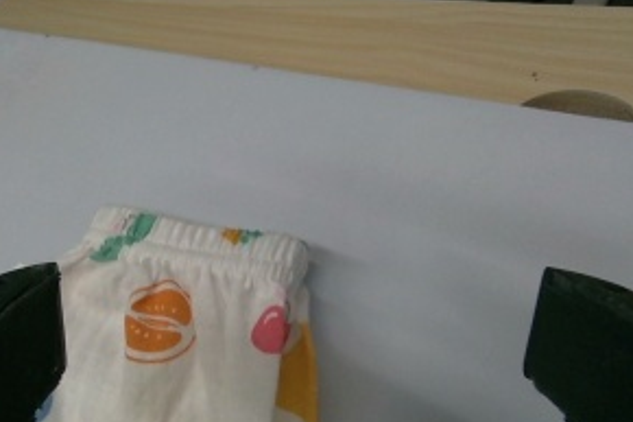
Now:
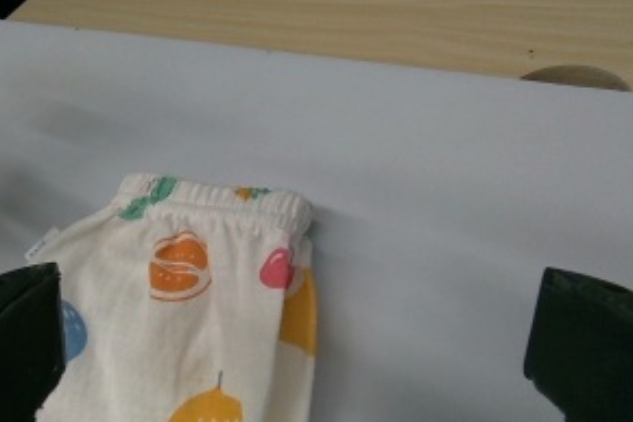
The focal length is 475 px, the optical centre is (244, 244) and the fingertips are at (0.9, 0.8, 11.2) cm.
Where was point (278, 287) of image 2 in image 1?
[273, 352]
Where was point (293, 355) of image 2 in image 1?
out of view
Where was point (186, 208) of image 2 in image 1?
[167, 252]
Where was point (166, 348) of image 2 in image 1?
[144, 418]
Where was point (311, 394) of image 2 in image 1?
out of view
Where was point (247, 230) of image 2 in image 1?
[237, 281]
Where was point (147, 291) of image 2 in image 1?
[122, 348]
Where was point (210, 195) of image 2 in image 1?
[194, 237]
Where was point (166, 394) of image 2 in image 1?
out of view
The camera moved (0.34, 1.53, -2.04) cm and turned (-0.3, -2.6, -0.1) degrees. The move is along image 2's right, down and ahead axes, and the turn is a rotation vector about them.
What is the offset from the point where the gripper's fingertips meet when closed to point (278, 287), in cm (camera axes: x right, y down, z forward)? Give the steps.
Same point in image 1: (273, 352)
Lens distortion: small
Without the rotation = (273, 352) rotated by (0.3, 2.6, 0.1) degrees = (294, 350)
Parallax in y = 350 - 287 = 63 px
Pixels from centre = 350 - 244 = 106 px
Depth = (focal length * move down - pixels from centre * move ahead) / parallax = (475 * 1.53 - 106 * (-2.04)) / 63 = (726.75 - (-216.24)) / 63 = 942.99 / 63 = 15.0 cm
Right of the camera = (x - centre x) * depth / focal length = (278 - 244) * 15.0 / 475 = 1.1 cm
Down from the camera = (y - centre y) * depth / focal length = (287 - 244) * 15.0 / 475 = 1.4 cm
Offset = (right, down, depth) - fingertips = (1.1, 1.4, 15.0) - (0.9, 0.8, 11.2) = (0.2, 0.6, 3.8) cm
Between the fingers? no
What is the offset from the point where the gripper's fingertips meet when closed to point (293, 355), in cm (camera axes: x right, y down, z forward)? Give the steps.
Same point in image 1: out of view, so can't triangulate
Estimated depth ~ 15.7 cm
Right of the camera = (x - centre x) * depth / focal length = (293 - 244) * 15.7 / 475 = 1.6 cm
Down from the camera = (y - centre y) * depth / focal length = (355 - 244) * 15.7 / 475 = 3.7 cm
Offset = (right, down, depth) - fingertips = (1.6, 3.7, 15.7) - (0.9, 0.8, 11.2) = (0.7, 2.9, 4.5) cm
Between the fingers? no
